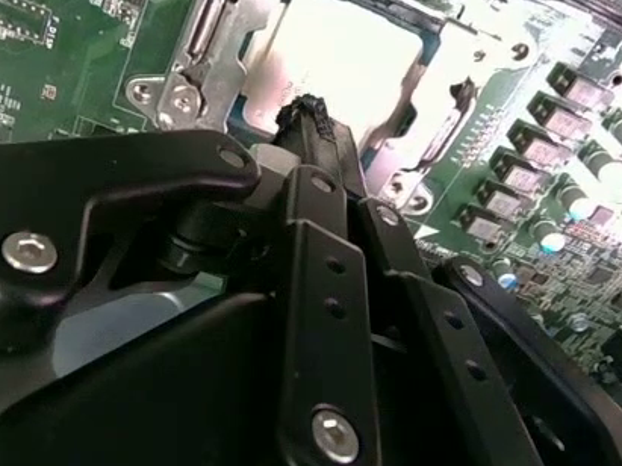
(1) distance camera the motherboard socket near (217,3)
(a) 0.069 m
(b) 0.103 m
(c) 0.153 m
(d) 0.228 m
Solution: (c) 0.153 m
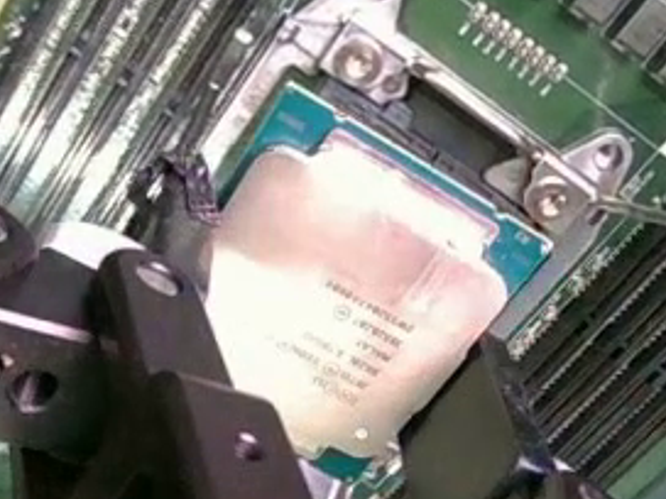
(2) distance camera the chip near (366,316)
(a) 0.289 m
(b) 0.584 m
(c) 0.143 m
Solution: (c) 0.143 m
